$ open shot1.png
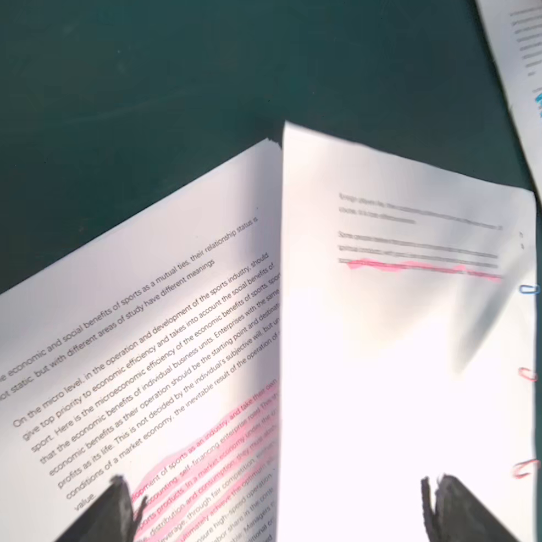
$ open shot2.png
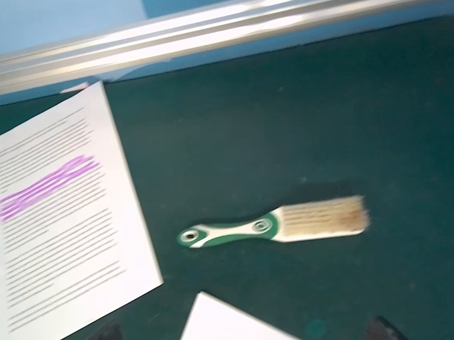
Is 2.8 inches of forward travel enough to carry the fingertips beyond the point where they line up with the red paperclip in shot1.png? no
